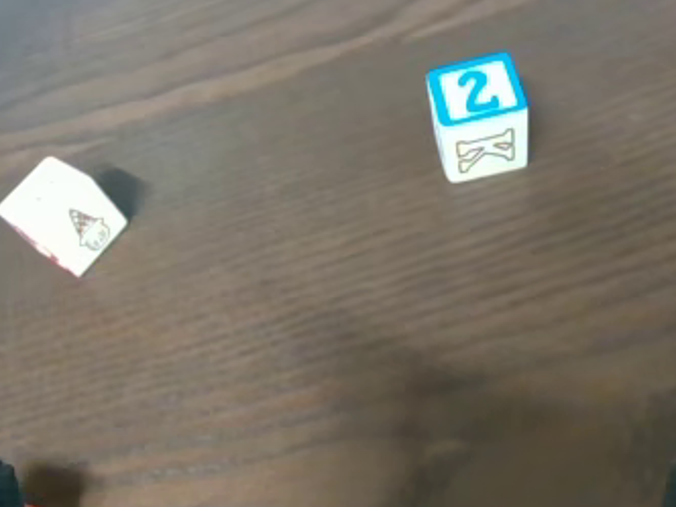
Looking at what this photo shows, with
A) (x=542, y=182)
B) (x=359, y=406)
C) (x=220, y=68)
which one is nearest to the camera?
(x=359, y=406)

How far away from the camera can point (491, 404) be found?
195 millimetres

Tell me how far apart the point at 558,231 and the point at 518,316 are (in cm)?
3.5

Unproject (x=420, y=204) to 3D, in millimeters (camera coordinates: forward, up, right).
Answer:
(242, 18, 30)

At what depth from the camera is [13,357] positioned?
246 millimetres

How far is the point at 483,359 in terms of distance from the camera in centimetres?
20.4

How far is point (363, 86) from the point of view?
0.283 m

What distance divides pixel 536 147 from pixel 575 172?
0.70 inches

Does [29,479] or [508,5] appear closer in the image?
[29,479]

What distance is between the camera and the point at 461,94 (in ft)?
0.741

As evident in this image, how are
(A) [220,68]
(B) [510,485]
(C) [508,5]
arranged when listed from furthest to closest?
(A) [220,68], (C) [508,5], (B) [510,485]

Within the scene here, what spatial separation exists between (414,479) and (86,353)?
128mm

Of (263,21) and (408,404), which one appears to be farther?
(263,21)

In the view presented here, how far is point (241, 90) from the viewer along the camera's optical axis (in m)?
0.300

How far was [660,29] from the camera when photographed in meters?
0.262

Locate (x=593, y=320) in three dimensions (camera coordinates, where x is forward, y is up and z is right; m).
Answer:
(0.202, -0.021, 0.078)

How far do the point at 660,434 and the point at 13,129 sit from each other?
0.307 metres

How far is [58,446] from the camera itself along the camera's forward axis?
221 millimetres

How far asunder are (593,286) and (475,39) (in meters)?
0.128

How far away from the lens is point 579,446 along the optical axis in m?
0.183

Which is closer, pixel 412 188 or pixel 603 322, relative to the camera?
pixel 603 322

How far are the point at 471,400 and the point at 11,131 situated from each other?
0.258 metres

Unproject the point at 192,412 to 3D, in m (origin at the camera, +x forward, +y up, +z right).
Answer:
(0.216, -0.052, -0.048)
